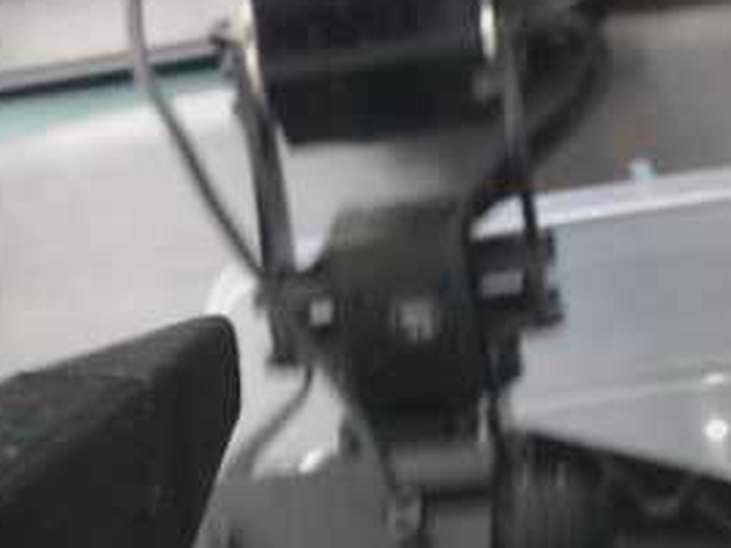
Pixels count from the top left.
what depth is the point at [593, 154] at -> 27.9 in
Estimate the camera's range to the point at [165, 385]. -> 5.2 in
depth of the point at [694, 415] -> 22.9 in
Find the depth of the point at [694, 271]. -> 22.5 in
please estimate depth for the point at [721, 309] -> 22.9 in
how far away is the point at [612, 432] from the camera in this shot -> 22.9 in
